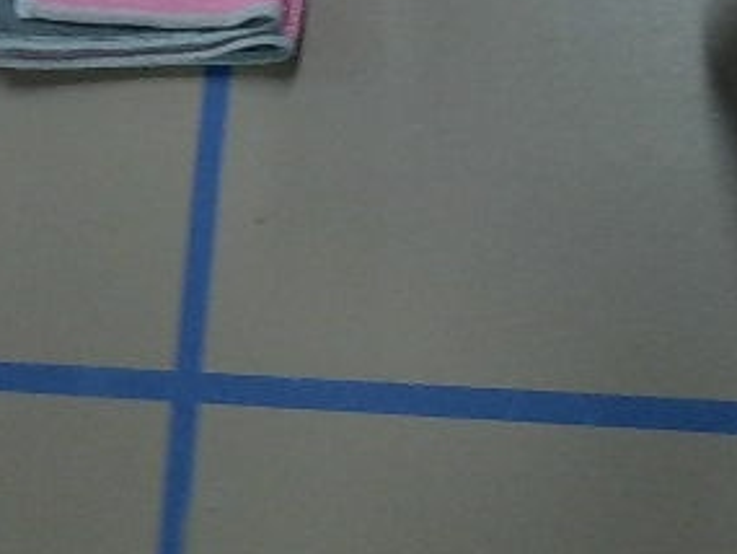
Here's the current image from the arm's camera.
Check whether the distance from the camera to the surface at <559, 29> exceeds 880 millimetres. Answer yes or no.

no

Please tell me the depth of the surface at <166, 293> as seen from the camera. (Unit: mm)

415 millimetres

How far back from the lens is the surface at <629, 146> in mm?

387 millimetres

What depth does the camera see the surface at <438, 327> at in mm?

392 millimetres

